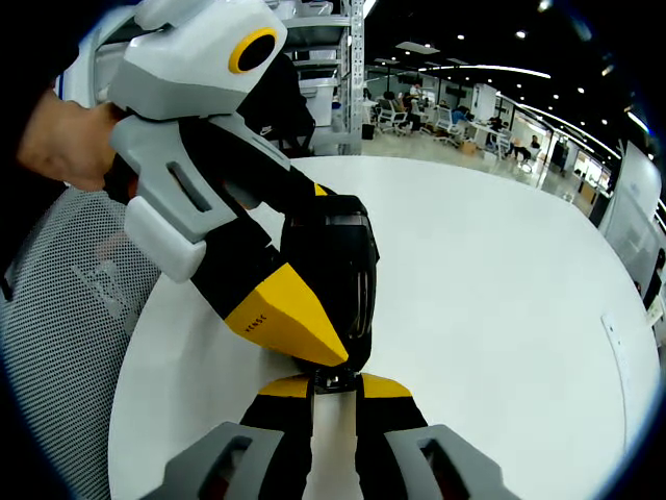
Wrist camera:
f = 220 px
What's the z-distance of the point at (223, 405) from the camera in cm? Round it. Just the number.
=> 11
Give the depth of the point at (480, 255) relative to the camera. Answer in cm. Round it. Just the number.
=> 21
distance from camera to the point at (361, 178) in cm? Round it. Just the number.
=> 35
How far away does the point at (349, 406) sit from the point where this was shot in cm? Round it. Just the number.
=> 12
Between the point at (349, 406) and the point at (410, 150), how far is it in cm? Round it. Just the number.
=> 362
